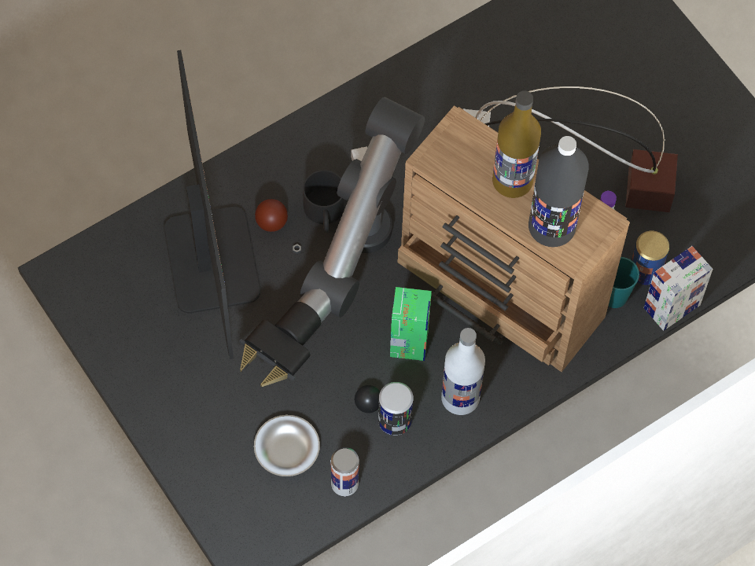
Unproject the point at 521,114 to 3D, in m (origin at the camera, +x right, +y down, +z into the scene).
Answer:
(0.250, -0.294, 3.867)

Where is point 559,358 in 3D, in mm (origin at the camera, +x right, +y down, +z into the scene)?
(358, 149, 4367)

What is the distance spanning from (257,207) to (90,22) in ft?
4.688

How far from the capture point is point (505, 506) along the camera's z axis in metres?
5.185

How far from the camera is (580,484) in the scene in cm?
377.3

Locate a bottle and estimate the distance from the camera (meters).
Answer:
(463,375), 4.196 meters

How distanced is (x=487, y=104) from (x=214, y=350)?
73.1 centimetres

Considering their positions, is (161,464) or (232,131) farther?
(232,131)

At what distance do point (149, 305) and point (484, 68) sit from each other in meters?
0.885

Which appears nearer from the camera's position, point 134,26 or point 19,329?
point 19,329

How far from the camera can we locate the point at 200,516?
14.015ft

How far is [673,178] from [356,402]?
799 mm

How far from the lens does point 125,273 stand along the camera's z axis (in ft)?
14.733

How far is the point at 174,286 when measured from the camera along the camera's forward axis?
175.96 inches

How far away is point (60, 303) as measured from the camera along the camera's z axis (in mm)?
4460

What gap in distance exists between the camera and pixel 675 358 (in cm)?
535.4

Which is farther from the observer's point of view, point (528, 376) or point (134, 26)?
point (134, 26)

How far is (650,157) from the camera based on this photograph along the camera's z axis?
14.852 feet
